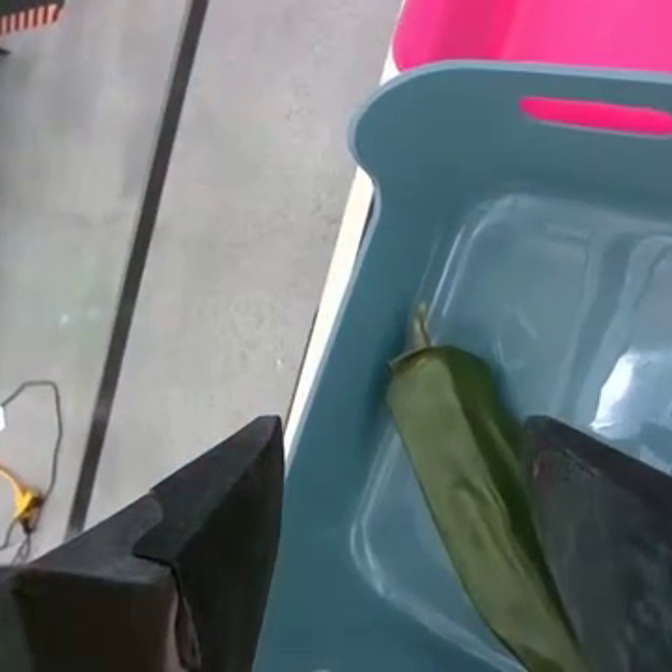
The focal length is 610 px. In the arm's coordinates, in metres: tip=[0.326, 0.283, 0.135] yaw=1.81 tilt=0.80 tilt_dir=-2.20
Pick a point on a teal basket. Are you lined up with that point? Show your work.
Teal basket: at (637, 262)
Where the gripper would land if lowered straight down: (581, 464)
Offset right in the image ≈ 0.026 m
Offset up in the image ≈ 0.070 m
Image right, in the arm's axes = (cos(yaw), sin(yaw)) = (cos(1.81), sin(1.81)) = (-0.237, 0.972)
Image up, in the arm's axes = (-sin(yaw), cos(yaw)) = (-0.972, -0.237)
Move = offset right × image right + offset up × image up = 0.026 × (-0.237, 0.972) + 0.070 × (-0.972, -0.237) = (-0.074, 0.009) m
Goal = tip + move = (0.326, 0.283) + (-0.074, 0.009) = (0.252, 0.292) m
Distance to move = √((-0.074)² + 0.009²) = 0.075 m
Lined up (within 0.02 m)? 0.075 ≥ 0.02, so no
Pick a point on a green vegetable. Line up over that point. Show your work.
Green vegetable: at (456, 422)
Where the gripper would land if lowered straight down: (581, 464)
Offset right in the image ≈ -0.035 m
Offset up in the image ≈ 0.015 m
Image right, in the arm's axes = (cos(yaw), sin(yaw)) = (cos(1.81), sin(1.81)) = (-0.237, 0.972)
Image up, in the arm's axes = (-sin(yaw), cos(yaw)) = (-0.972, -0.237)
Move = offset right × image right + offset up × image up = -0.035 × (-0.237, 0.972) + 0.015 × (-0.972, -0.237) = (-0.006, -0.038) m
Goal = tip + move = (0.326, 0.283) + (-0.006, -0.038) = (0.320, 0.245) m
Distance to move = √((-0.006)² + (-0.038)²) = 0.038 m
Already lined up (within 0.02 m)? 0.038 ≥ 0.02, so no
